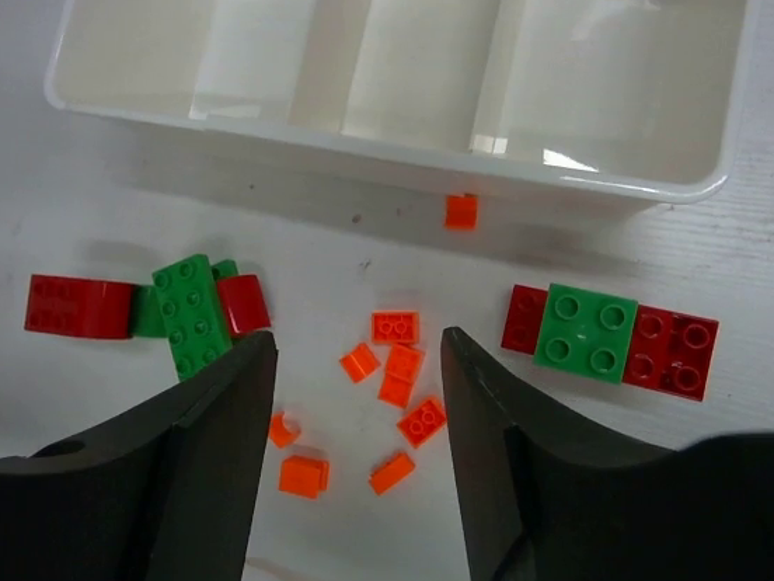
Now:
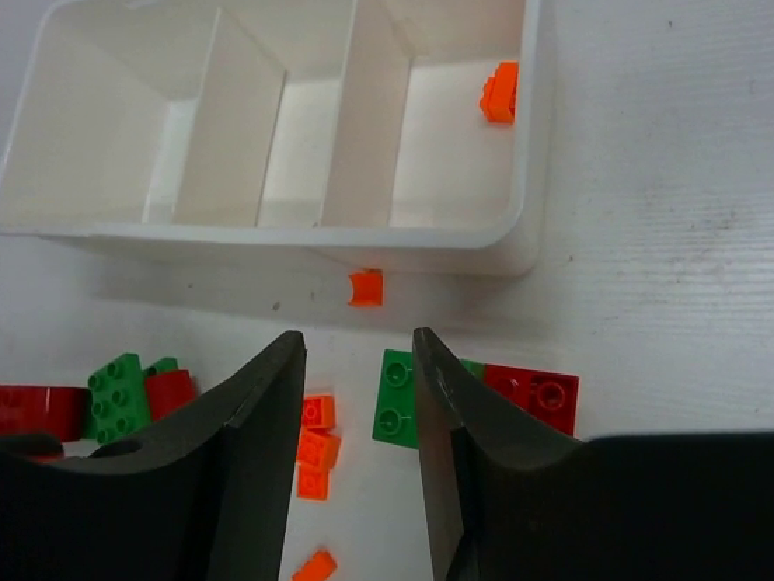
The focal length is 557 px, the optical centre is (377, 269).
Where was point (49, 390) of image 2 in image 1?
[106, 285]
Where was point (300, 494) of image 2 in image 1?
[383, 398]
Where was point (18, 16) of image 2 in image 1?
out of view
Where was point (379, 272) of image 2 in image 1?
[475, 198]
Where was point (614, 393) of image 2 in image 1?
hidden
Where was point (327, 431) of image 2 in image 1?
[412, 346]
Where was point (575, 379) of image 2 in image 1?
[716, 324]
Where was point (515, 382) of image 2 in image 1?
[661, 321]
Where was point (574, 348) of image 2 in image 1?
[664, 289]
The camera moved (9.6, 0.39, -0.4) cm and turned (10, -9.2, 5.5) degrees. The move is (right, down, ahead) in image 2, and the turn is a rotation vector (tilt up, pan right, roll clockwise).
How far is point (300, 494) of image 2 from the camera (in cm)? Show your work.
In image 1: (383, 398)
Lens distortion: small
With the camera's turn undone = (383, 398) rotated by (-10, 9.2, -5.5) degrees = (495, 503)
Shift in x = 495 - 300 = 195 px
Pixels from centre = 495 - 377 = 118 px
Depth = (focal length * move right - pixels from centre * move ahead) / shift = (557 * 9.6 - 118 * (-0.4)) / 195 = (5347.2 - (-47.2)) / 195 = 5394.4 / 195 = 27.7 cm
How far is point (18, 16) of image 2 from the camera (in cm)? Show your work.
In image 1: out of view, so can't triangulate
Depth by eye ≈ 53.3 cm
